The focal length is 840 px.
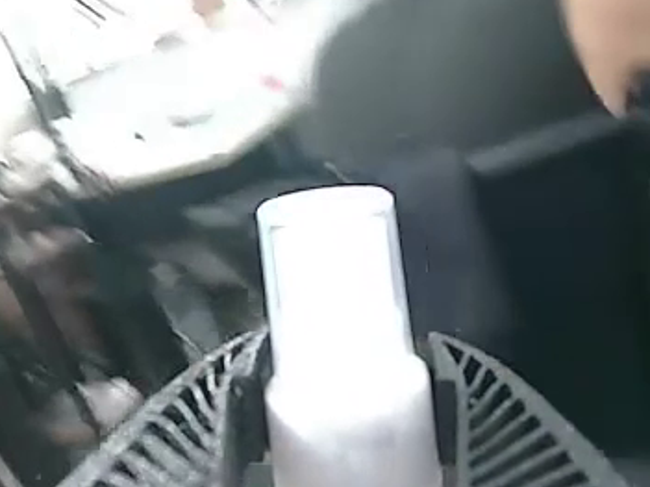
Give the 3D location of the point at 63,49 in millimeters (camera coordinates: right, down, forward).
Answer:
(-985, -738, 3236)

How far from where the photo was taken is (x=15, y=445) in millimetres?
2099

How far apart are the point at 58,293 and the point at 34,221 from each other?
0.219 m

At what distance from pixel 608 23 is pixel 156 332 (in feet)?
6.113

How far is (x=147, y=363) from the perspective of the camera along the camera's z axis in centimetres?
241.0

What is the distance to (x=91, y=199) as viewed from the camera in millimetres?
2320

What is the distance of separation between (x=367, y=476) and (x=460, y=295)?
0.628m

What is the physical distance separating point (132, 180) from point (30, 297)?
397 mm

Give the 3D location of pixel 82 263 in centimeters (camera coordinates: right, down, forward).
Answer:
(-66.4, 5.4, 237.2)

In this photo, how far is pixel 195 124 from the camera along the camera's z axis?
100.64 inches

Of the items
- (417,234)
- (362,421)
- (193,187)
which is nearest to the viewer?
(362,421)

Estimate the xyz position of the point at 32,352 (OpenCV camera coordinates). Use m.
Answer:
(-0.758, 0.282, 2.272)

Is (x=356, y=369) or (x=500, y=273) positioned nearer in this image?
(x=356, y=369)

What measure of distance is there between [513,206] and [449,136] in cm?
10.9

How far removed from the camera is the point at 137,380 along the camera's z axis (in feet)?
8.025

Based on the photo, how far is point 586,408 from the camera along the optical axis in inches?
31.32

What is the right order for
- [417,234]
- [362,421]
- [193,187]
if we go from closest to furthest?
[362,421], [417,234], [193,187]

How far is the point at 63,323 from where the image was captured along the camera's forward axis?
2.374 metres

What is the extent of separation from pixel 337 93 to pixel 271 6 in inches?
74.91

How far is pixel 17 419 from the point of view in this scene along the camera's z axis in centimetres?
210.0

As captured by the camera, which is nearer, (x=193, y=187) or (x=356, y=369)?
(x=356, y=369)

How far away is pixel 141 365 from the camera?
2.415 meters

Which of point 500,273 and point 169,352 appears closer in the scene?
point 500,273
